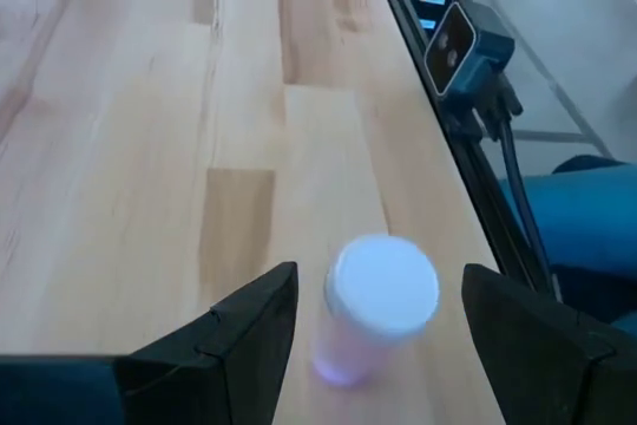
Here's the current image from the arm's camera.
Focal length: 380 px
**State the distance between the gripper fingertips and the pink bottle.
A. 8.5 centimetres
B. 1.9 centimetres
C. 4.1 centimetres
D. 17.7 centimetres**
B.

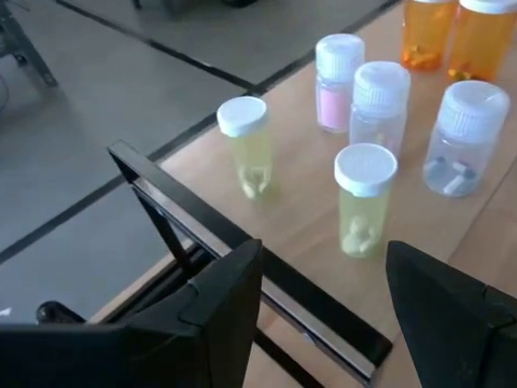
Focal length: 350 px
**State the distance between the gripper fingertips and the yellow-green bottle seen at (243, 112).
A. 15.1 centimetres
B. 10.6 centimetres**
B.

